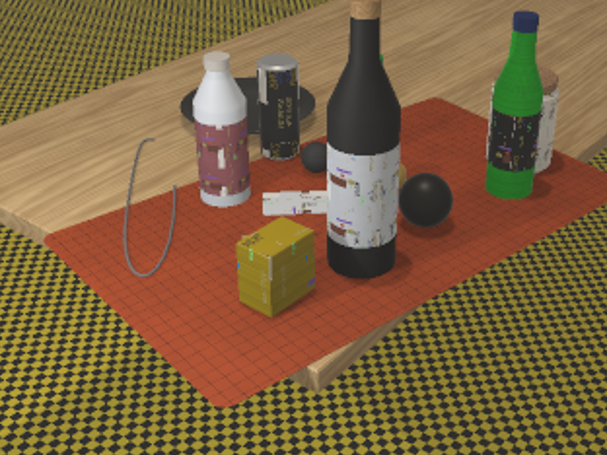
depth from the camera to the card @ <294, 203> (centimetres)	113.6
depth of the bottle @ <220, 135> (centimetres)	108.2
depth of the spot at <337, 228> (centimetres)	97.7
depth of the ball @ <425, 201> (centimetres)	104.2
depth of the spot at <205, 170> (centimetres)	111.5
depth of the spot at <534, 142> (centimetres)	110.1
